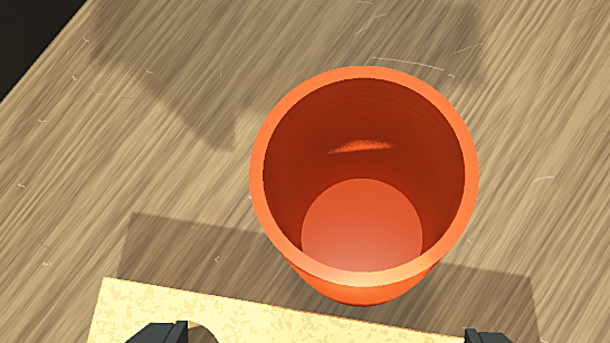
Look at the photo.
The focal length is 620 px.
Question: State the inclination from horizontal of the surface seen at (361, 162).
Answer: 88 deg.

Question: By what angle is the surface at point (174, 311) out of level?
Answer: 0 deg.

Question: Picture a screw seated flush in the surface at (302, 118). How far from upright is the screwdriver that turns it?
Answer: 90 deg.

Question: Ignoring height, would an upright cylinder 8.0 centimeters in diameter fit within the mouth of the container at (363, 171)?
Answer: No.

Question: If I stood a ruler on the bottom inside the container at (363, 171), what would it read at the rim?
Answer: 8.1 centimeters.

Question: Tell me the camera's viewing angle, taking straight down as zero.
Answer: 17 deg.

